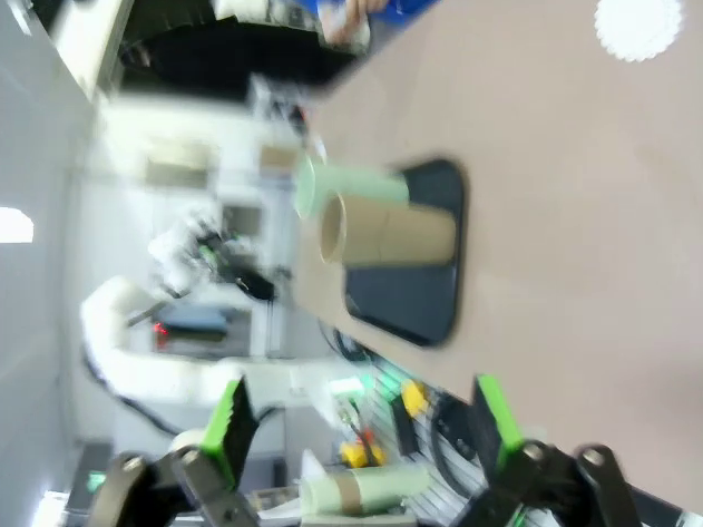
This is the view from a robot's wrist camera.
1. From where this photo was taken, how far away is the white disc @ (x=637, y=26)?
0.251 m
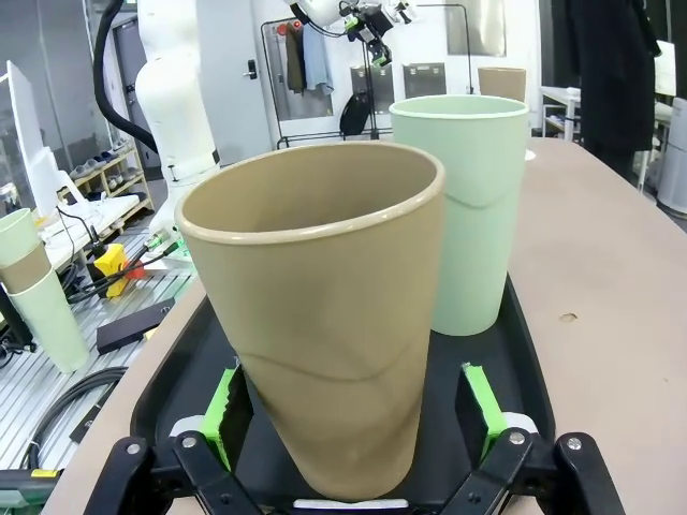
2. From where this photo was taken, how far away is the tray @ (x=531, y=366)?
0.223 m
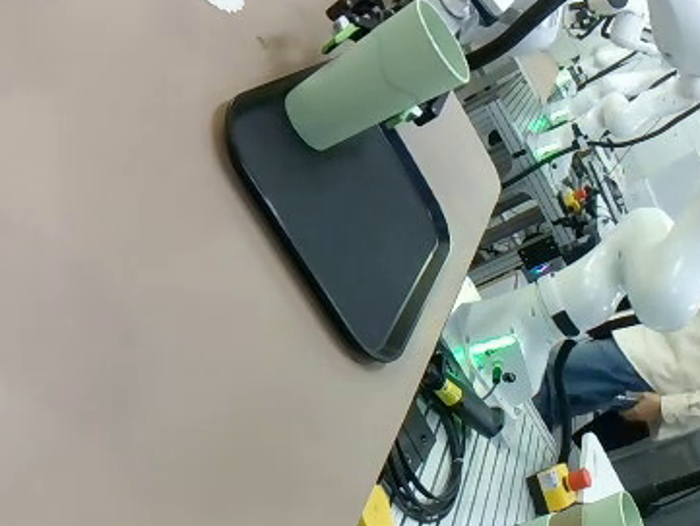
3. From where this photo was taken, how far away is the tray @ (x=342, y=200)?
0.671 m
